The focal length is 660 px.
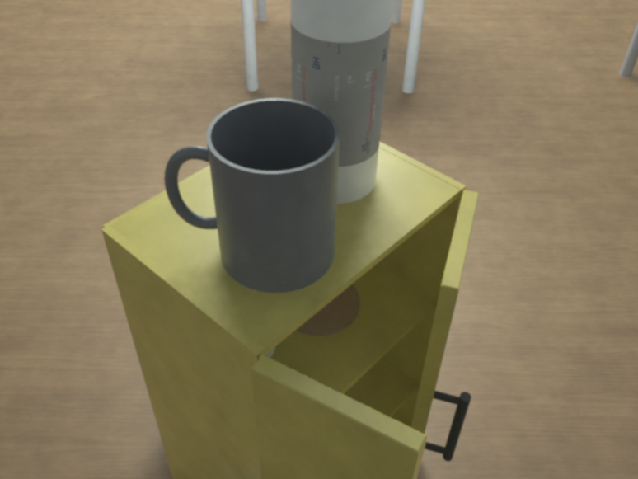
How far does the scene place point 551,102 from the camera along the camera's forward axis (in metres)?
1.574

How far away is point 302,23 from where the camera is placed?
1.555ft

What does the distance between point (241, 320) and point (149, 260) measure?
0.320ft

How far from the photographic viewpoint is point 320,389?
1.421ft

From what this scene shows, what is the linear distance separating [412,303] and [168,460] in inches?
14.34

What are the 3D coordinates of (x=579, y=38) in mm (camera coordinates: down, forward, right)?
(-557, 1823, 721)

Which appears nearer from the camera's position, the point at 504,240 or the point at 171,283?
the point at 171,283

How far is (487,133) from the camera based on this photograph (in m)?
1.472

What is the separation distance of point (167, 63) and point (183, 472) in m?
1.179

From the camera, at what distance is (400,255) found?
27.41 inches

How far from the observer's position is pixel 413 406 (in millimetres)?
831

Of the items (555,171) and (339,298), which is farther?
(555,171)

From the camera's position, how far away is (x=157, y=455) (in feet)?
2.930

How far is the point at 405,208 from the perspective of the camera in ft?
1.866

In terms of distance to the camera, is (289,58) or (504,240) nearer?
(504,240)

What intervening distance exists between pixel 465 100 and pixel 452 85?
75mm

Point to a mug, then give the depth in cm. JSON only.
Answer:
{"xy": [269, 206], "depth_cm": 43.7}

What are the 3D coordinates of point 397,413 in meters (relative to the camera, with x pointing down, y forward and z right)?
(0.230, 0.868, 0.104)
